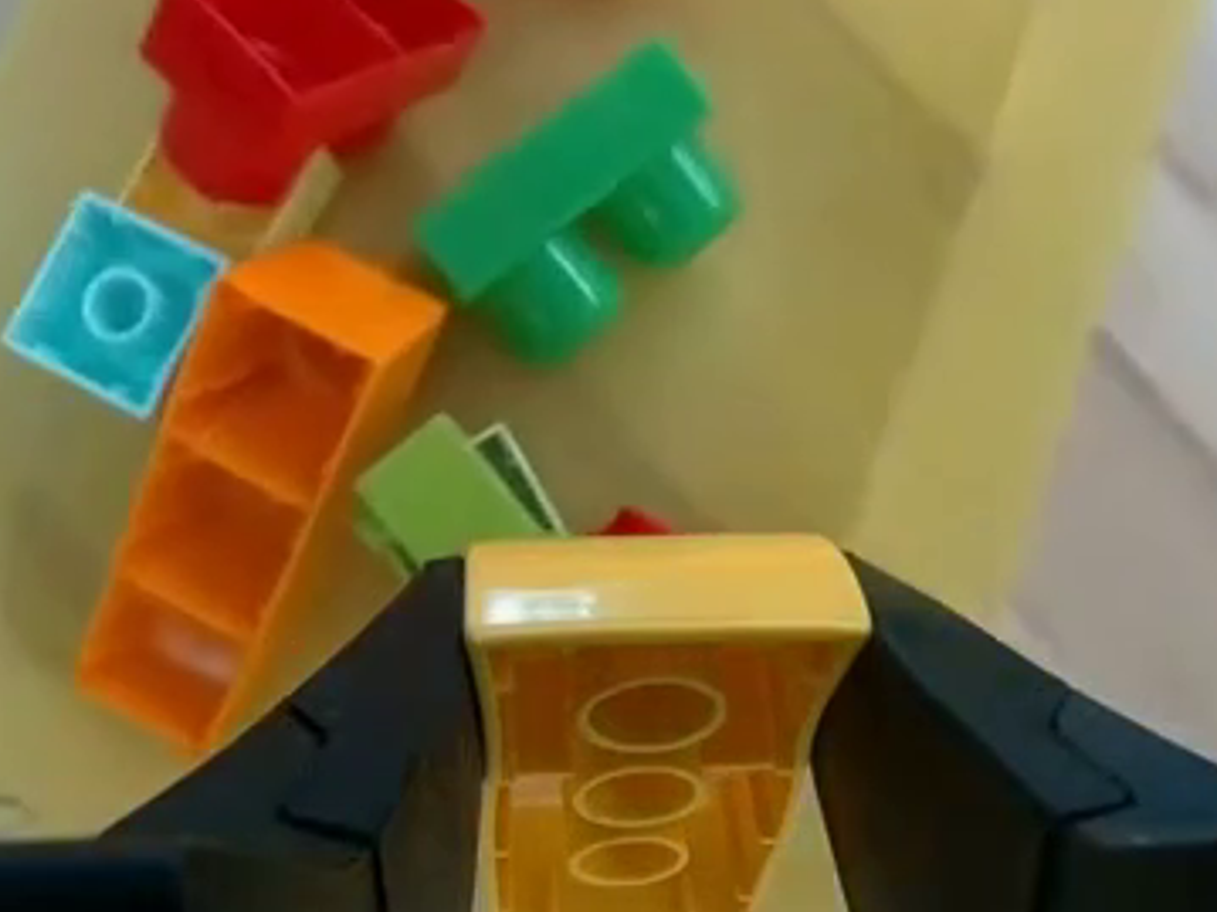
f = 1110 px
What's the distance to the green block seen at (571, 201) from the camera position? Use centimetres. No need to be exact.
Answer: Depth: 22 centimetres.
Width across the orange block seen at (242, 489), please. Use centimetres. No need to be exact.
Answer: Around 4 centimetres across.
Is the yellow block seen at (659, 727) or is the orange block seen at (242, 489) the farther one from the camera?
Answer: The orange block, by depth.
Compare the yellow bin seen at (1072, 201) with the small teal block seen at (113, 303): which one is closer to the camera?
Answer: That's the small teal block.
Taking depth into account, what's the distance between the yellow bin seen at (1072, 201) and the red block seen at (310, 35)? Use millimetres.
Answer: Just about 171 millimetres.
